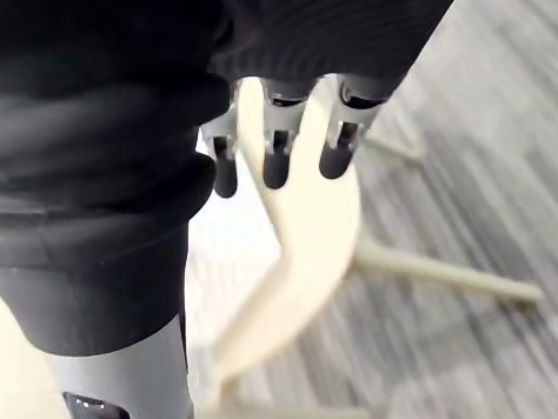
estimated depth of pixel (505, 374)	57.1 centimeters
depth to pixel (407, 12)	7.5 centimeters
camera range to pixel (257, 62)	8.0 centimeters
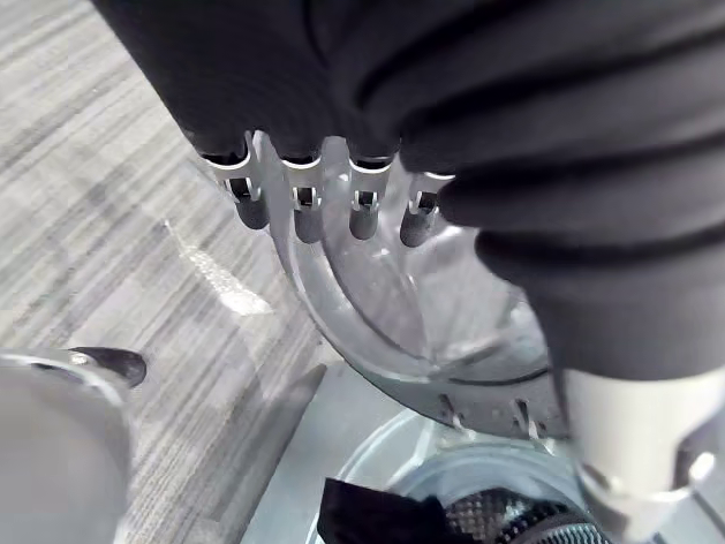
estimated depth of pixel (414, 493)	42.4 centimeters
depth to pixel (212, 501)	56.9 centimeters
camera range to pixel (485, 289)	30.5 centimeters
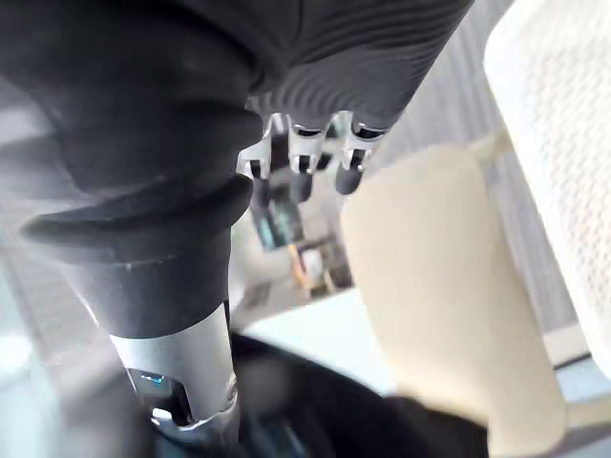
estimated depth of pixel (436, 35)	6.4 centimeters
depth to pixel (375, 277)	43.5 centimeters
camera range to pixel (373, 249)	42.6 centimeters
